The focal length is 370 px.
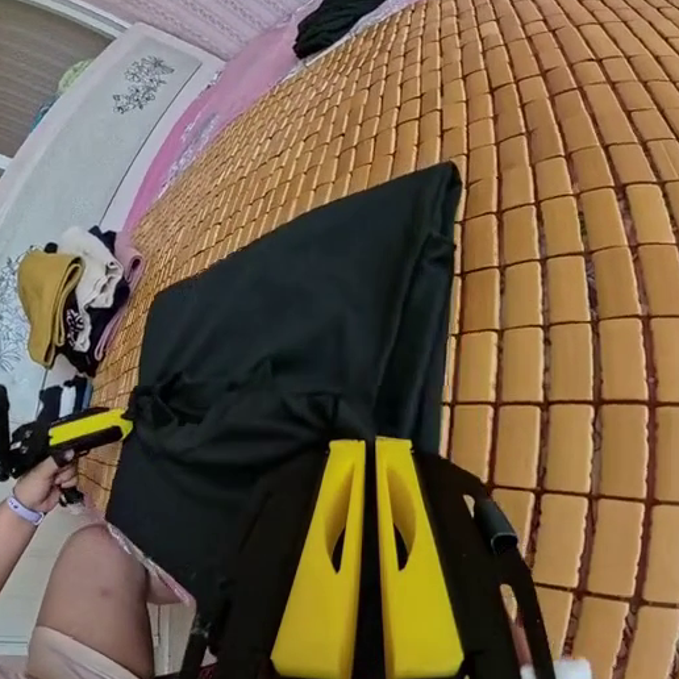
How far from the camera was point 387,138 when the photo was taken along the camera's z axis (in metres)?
0.306

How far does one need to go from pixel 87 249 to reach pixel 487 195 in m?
0.747

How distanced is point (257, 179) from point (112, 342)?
19.07 inches

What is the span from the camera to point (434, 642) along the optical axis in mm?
48

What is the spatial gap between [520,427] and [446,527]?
8.5cm

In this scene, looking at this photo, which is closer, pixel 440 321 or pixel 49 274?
pixel 440 321

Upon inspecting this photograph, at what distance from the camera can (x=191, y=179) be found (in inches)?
29.42

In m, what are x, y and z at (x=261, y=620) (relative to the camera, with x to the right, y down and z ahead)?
(-0.016, 0.050, 0.054)

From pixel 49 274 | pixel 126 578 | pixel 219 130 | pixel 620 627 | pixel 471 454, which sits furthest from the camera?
pixel 219 130

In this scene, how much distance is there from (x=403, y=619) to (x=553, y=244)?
6.94 inches

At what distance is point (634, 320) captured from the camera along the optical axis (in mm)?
125

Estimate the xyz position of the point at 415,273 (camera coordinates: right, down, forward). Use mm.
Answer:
(41, -37, 203)

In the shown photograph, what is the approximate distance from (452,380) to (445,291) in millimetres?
48

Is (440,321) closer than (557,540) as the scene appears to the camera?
No

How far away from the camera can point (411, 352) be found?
18.5 cm

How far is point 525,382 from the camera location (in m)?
0.148

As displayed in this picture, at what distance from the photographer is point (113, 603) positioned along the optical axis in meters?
0.367

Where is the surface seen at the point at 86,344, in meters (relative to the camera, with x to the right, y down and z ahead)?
(-0.517, -0.019, 0.673)

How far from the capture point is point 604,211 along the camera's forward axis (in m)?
0.153

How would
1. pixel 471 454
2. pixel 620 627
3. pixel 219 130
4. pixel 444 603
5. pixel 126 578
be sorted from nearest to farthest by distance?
1. pixel 444 603
2. pixel 620 627
3. pixel 471 454
4. pixel 126 578
5. pixel 219 130

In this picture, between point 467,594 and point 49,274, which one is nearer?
point 467,594

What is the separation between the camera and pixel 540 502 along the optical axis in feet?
0.400

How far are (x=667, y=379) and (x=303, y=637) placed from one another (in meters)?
0.151
